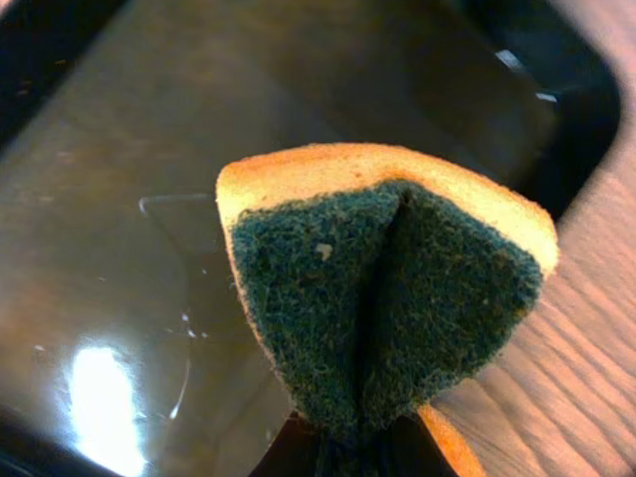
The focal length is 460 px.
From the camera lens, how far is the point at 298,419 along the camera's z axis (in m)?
0.07

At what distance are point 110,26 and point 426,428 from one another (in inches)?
7.07

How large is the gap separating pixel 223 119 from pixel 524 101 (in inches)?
5.24

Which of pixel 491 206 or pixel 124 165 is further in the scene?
pixel 124 165

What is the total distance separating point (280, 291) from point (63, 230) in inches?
5.75

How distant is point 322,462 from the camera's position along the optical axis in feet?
0.23

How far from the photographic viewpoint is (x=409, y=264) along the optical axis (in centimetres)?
7.0

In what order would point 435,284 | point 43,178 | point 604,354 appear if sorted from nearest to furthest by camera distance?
point 435,284, point 43,178, point 604,354

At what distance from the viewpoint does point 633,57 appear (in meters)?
0.21

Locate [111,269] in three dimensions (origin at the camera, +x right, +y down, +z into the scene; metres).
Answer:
(-0.080, 0.012, 0.186)

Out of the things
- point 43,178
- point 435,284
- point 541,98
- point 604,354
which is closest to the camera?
point 435,284

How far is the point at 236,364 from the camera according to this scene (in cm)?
19.6

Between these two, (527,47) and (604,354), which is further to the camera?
(604,354)

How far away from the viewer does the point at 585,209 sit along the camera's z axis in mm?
217

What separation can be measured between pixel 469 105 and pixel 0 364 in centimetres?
21.6

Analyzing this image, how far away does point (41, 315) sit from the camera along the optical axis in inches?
7.24

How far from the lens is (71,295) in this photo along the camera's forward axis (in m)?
0.18

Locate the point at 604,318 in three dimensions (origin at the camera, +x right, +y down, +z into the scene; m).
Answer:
(0.147, 0.041, 0.224)

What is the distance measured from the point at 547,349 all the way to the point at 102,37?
23.8 cm

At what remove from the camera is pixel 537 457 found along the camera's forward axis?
225 millimetres

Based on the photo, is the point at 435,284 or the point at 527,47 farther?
the point at 527,47

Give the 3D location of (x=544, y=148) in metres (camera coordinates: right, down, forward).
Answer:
(0.104, -0.041, 0.203)

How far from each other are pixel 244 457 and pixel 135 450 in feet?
0.14
